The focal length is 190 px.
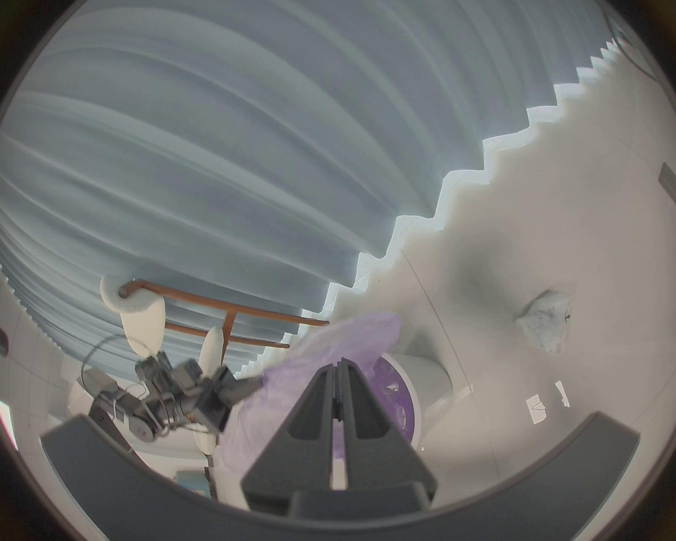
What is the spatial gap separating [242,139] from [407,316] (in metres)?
0.590

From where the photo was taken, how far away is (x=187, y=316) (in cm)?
62.8

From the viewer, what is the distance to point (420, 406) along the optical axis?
0.204 metres

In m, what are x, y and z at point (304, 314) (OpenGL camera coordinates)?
(-0.153, -0.200, -0.831)

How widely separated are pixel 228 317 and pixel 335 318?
40.1 cm

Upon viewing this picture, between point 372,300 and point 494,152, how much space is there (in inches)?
24.05

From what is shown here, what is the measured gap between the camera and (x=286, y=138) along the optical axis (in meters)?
0.347

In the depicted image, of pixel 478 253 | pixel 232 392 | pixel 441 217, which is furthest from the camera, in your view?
pixel 441 217

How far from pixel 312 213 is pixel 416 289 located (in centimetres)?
34.8

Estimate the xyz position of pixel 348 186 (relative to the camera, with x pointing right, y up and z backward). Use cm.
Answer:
(2.8, 21.6, -45.6)

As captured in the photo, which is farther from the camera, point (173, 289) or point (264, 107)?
point (173, 289)

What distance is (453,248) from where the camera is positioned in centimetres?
44.2

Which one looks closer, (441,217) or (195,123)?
(195,123)

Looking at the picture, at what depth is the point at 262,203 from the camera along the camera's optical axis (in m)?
0.456

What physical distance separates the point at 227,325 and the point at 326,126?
0.601 metres

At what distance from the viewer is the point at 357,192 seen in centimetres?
47.4

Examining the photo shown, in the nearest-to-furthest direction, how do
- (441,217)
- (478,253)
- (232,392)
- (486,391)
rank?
(232,392) < (486,391) < (478,253) < (441,217)

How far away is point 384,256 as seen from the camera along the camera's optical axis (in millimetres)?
602

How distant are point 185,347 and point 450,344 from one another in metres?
1.260

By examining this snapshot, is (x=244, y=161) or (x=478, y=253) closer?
(x=244, y=161)

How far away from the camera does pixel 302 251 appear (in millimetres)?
540

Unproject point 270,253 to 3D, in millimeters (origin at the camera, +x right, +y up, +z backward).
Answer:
(-184, 47, -487)

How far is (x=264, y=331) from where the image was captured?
2.714 ft
